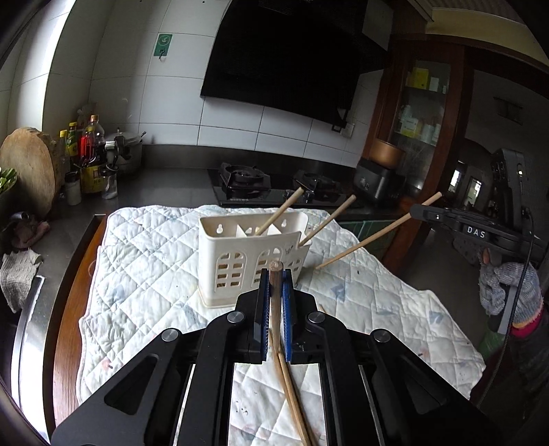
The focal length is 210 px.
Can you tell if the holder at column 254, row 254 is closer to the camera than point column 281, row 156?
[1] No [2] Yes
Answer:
2
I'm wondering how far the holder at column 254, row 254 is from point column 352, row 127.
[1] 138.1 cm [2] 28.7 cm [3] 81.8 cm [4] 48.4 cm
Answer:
1
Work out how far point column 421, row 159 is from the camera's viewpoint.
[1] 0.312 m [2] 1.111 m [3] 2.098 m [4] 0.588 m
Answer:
2
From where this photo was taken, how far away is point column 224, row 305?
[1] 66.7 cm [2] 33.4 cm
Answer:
2
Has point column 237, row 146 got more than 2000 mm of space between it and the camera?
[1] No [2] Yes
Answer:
1
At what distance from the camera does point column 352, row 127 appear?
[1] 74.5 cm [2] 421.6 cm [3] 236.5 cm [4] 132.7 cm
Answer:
4
